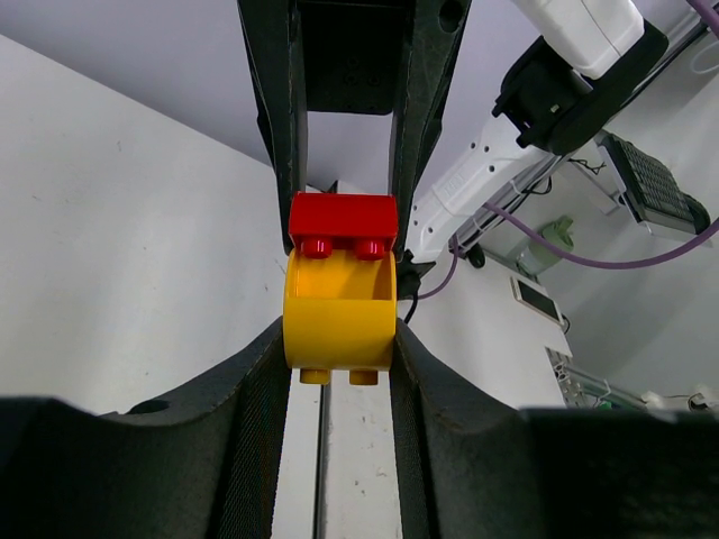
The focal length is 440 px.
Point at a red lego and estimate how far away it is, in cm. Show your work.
Position in the image: (328, 221)
Edges: (289, 224), (396, 228)
Size in pixels = √((396 − 289)² + (228 − 224)²) = 107 px
Real size ≈ 3.1 cm
Distance from the camera = focal length × real size ÷ size in pixels = 440 × 3.1 ÷ 107 = 12.7 cm
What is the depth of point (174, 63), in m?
0.686
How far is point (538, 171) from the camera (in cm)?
77.2
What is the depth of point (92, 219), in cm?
51.1
